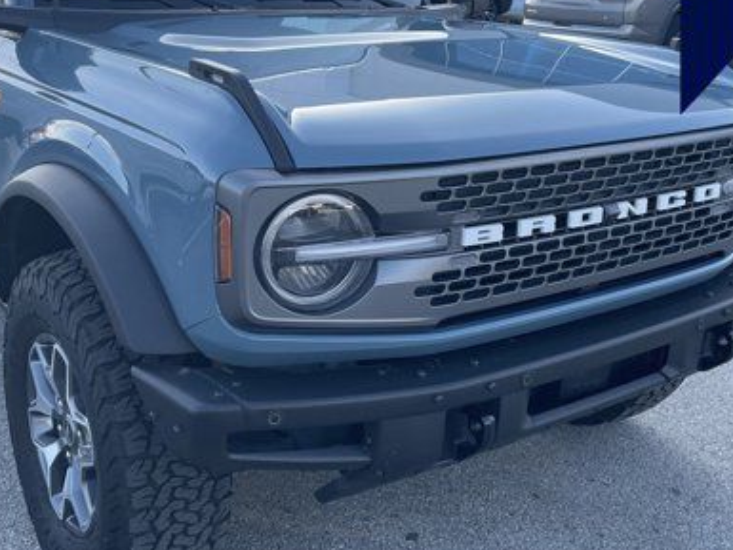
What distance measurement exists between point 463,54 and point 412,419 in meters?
1.11

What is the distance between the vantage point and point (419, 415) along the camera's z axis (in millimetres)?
2003

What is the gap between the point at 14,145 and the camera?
2677mm

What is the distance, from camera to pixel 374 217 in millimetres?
1939

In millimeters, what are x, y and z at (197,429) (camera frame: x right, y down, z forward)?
(-332, 301, 1905)

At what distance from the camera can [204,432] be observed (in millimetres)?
1907

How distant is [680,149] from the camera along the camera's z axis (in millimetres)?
2379

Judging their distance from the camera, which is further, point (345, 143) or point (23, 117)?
point (23, 117)

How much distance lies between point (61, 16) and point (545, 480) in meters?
2.08

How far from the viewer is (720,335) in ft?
8.62

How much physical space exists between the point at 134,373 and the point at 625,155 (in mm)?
1194

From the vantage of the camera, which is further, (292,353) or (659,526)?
(659,526)

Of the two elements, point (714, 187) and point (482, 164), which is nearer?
point (482, 164)

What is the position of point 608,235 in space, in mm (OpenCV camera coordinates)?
(563, -95, 2297)

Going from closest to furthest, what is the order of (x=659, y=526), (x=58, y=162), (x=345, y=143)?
(x=345, y=143) → (x=58, y=162) → (x=659, y=526)

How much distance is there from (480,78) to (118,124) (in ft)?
2.86

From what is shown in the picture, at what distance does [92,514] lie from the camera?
2352mm

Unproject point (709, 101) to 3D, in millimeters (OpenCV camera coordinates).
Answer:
(893, -454, 2562)

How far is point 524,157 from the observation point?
2.05m

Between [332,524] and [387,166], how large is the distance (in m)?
1.34

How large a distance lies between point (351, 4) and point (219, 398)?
6.50 feet

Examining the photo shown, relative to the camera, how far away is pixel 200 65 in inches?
80.5

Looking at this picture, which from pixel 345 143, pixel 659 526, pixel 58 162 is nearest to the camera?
pixel 345 143
